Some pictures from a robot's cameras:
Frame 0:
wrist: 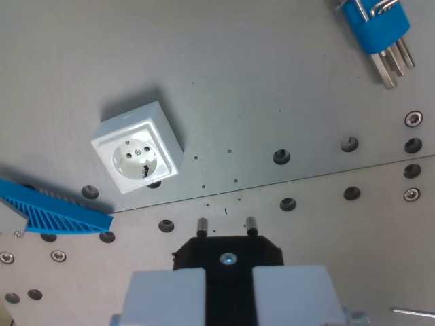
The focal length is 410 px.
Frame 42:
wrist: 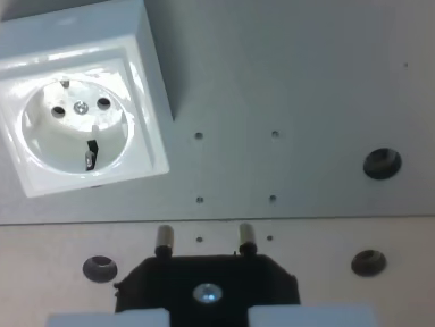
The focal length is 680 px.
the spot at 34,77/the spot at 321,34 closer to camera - the spot at 34,77
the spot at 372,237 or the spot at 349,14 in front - the spot at 349,14
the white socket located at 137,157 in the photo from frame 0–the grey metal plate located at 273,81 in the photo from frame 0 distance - 6 inches
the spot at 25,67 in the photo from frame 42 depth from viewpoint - 10 inches
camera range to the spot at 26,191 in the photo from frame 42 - 11 inches
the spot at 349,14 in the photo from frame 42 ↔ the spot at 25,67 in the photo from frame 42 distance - 6 inches
